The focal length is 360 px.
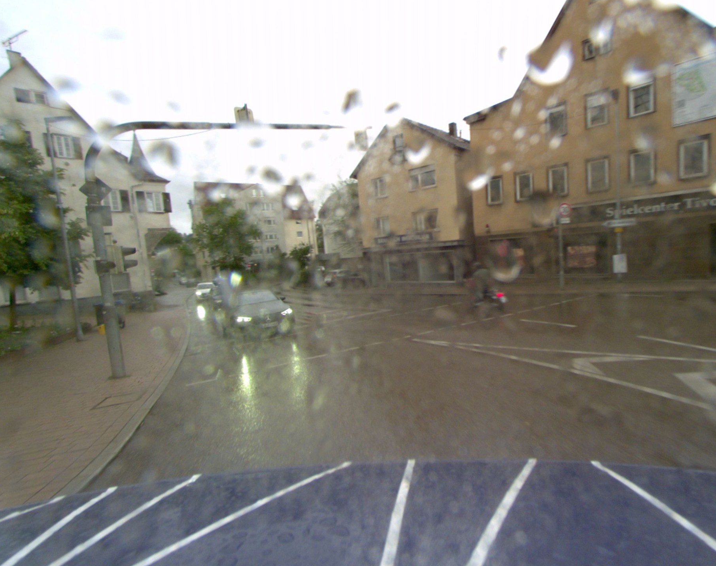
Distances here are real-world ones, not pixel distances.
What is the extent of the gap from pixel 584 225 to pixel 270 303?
46.9 feet

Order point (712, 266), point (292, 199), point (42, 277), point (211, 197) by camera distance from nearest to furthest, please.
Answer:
point (712, 266), point (42, 277), point (211, 197), point (292, 199)

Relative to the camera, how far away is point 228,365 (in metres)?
8.97

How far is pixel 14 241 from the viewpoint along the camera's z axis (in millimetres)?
10939

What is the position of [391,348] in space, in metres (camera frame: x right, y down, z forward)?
(0.80, 1.46, 8.00)

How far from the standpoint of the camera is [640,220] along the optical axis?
13868mm

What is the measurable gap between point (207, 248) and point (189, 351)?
204ft

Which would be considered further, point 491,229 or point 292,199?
point 292,199

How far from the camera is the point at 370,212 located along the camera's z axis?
2653cm

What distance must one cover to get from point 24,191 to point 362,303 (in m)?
14.7

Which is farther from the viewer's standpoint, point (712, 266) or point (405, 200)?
point (405, 200)

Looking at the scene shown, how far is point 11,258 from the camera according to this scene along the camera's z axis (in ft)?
52.0

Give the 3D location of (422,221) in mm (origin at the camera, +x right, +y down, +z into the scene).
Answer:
(5001, -4626, 26466)

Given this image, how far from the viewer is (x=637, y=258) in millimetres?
14157

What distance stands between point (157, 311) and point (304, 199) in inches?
2192

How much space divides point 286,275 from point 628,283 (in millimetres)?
59077

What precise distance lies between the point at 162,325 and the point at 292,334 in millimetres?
10680

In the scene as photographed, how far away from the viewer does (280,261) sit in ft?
221

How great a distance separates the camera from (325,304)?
21.2 m

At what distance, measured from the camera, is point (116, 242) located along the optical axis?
26888mm

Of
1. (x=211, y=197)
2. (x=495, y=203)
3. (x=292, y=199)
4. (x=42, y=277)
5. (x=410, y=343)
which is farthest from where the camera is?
(x=292, y=199)

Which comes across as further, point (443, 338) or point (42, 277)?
point (42, 277)

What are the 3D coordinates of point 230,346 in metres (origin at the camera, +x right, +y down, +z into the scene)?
(-3.79, 1.96, 11.79)
